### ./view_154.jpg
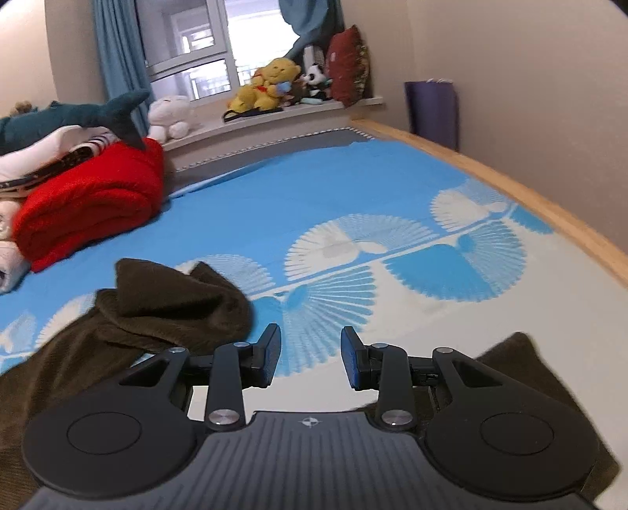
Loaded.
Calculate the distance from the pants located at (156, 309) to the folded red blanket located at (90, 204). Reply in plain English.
From the pants located at (156, 309) to the folded red blanket located at (90, 204) it is 50.8 cm.
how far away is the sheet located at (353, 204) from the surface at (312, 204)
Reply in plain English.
The surface at (312, 204) and the sheet located at (353, 204) are 9.1 cm apart.
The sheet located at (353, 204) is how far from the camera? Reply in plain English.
The image puts the sheet located at (353, 204) at a depth of 60.3 cm.
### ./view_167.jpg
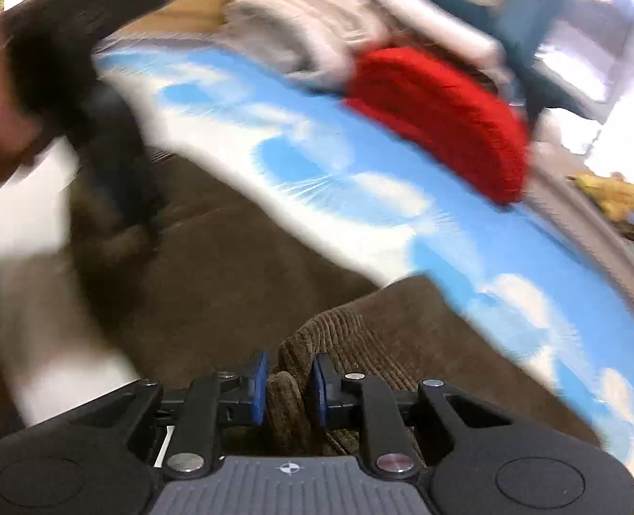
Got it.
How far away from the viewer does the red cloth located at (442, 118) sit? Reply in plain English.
Judging by eye, the red cloth located at (442, 118) is 79.6 cm from the camera.
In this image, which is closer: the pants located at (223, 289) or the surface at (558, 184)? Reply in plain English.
Of the pants located at (223, 289) and the surface at (558, 184), the camera is closer to the pants located at (223, 289).
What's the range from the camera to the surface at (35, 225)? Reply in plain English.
Measured from the camera, the surface at (35, 225) is 26.1 cm away.
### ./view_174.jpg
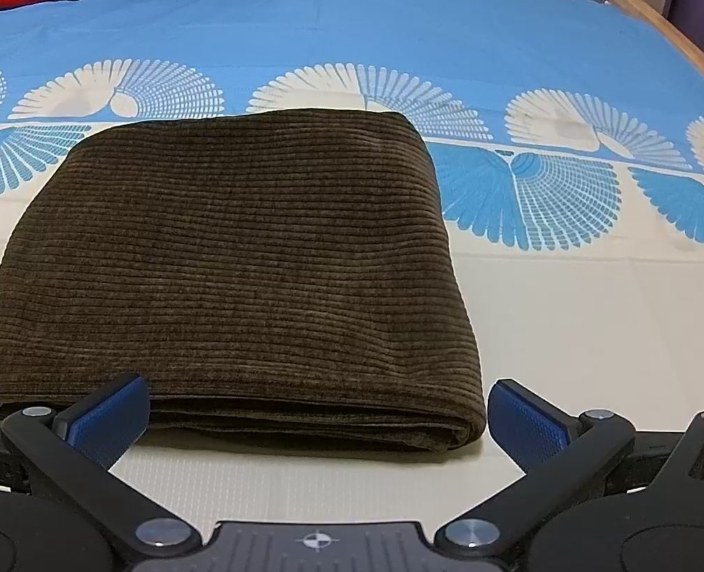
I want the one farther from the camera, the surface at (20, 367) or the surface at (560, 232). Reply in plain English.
In terms of distance to the camera, between the surface at (20, 367) and the surface at (560, 232) the larger belongs to the surface at (560, 232).
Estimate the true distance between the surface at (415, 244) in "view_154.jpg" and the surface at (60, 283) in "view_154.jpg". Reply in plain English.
distance from the surface at (415, 244) in "view_154.jpg" to the surface at (60, 283) in "view_154.jpg" is roughly 85.1 cm
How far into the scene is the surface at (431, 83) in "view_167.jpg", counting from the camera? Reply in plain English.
The depth of the surface at (431, 83) in "view_167.jpg" is 76.0 cm.
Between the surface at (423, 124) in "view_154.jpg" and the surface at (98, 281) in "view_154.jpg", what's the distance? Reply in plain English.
distance from the surface at (423, 124) in "view_154.jpg" to the surface at (98, 281) in "view_154.jpg" is roughly 118.2 cm
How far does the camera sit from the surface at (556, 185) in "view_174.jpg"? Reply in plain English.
The distance from the camera to the surface at (556, 185) in "view_174.jpg" is 49.2 cm.
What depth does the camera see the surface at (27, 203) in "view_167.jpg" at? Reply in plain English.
The camera's distance to the surface at (27, 203) in "view_167.jpg" comes out to 27.5 cm.
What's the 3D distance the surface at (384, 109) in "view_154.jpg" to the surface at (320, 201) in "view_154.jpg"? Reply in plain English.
distance from the surface at (384, 109) in "view_154.jpg" to the surface at (320, 201) in "view_154.jpg" is roughly 82.9 cm
